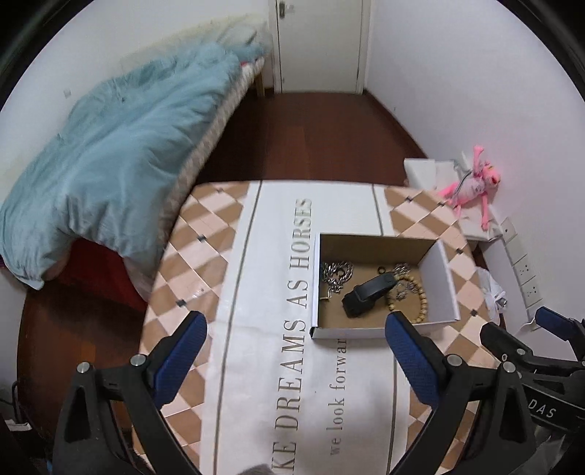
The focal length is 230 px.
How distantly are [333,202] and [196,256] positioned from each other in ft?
0.86

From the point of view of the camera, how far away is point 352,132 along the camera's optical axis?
140.5 cm

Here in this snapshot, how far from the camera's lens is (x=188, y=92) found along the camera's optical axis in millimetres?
549

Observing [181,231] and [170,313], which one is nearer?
[170,313]

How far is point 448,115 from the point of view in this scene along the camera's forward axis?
80.6cm

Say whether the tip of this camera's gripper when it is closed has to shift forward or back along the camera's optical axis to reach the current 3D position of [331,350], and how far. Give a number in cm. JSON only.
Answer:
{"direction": "forward", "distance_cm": 13.7}

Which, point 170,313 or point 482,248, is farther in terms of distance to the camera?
point 482,248

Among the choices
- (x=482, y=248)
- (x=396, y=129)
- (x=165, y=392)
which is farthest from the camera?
(x=396, y=129)

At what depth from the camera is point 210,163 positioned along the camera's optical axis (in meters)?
1.24

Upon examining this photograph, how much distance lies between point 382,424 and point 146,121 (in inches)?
29.19

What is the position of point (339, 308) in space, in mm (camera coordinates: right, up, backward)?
(63, -83, -298)

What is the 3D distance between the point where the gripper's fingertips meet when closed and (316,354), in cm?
17.2

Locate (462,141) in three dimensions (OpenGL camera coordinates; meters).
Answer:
(0.814, 0.517, -0.765)

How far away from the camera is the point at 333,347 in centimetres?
27.0

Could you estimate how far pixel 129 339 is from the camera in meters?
0.66

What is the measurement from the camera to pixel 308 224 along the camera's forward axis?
0.38 meters

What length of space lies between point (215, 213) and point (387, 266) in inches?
12.42

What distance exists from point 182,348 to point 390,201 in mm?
428

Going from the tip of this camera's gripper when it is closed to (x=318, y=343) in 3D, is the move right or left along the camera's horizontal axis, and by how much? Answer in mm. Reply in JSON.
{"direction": "right", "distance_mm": 33}

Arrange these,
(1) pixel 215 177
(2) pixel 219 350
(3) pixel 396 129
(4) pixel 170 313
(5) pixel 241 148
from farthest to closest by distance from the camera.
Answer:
(3) pixel 396 129 > (5) pixel 241 148 > (1) pixel 215 177 > (4) pixel 170 313 > (2) pixel 219 350

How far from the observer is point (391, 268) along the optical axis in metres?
0.33

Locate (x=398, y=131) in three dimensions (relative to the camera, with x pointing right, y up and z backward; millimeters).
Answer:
(796, 887, -1406)

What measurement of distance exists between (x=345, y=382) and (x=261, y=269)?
202mm

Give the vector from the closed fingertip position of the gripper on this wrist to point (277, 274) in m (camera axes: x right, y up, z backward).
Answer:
(-0.024, -0.005, -0.201)

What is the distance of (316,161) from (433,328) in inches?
44.77

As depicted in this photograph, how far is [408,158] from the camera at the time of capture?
124.8cm

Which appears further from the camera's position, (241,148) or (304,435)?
(241,148)
